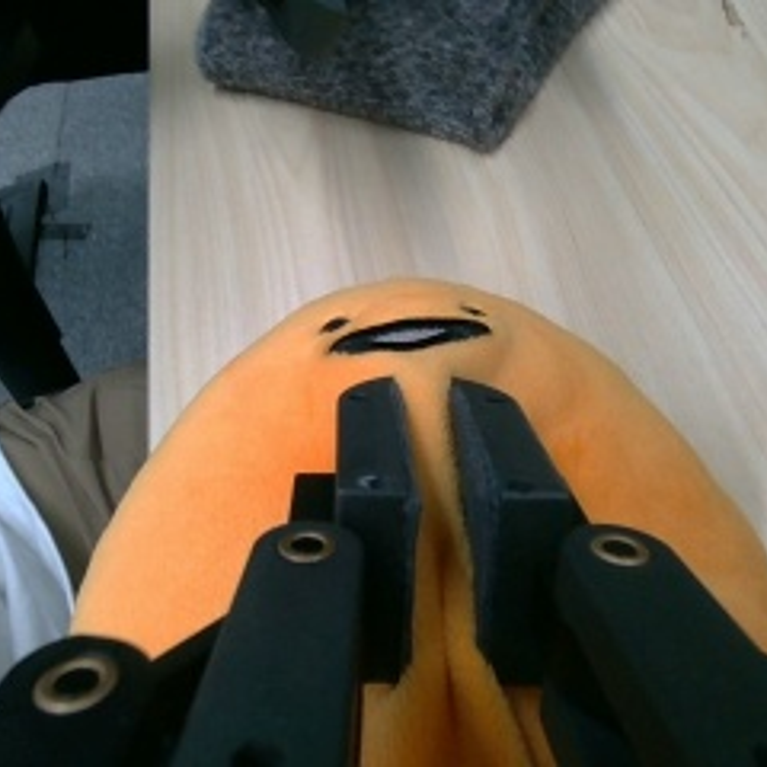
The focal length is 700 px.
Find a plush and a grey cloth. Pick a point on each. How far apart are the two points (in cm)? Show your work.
Plush: at (423, 330), depth: about 11.9 cm
Grey cloth: at (433, 68), depth: about 28.2 cm
Gap across the image: about 12.1 cm
Depth gap = 28.2 - 11.9 = 16.3 cm
Distance = sqrt(gap across the image^2 + depth gap^2) = sqrt(12.1^2 + 16.3^2) = 20.3 cm
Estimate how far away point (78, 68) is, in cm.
123.5
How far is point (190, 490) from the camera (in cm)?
9.4
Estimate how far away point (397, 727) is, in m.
0.07
